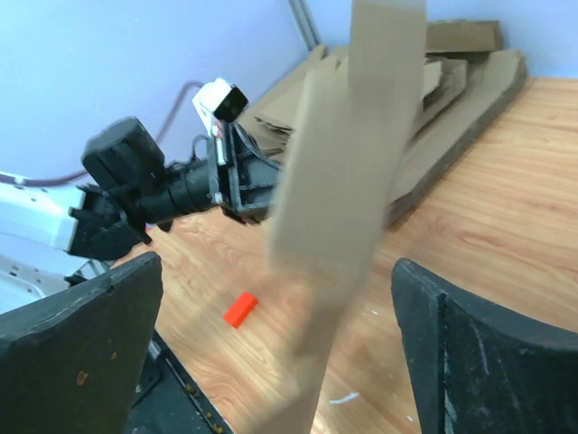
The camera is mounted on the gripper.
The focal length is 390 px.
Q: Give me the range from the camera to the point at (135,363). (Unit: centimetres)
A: 12.2
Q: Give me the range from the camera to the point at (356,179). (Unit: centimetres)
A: 18.3
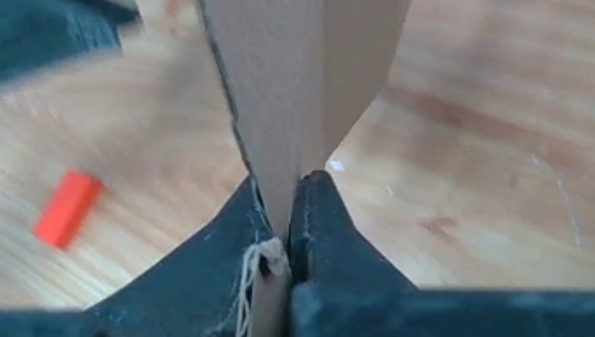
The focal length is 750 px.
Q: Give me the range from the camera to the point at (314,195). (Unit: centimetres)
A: 12.3
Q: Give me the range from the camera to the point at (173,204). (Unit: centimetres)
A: 49.1
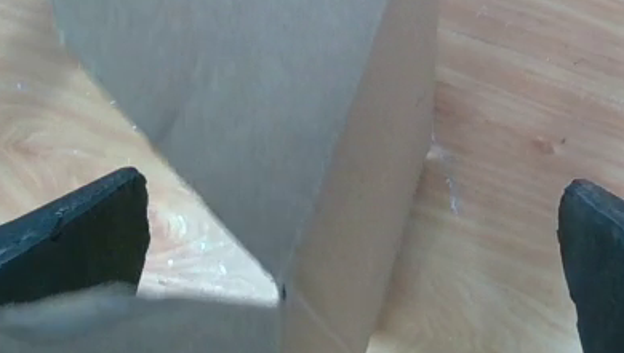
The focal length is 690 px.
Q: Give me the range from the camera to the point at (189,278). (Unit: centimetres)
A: 31.3
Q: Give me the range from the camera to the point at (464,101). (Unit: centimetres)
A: 29.6
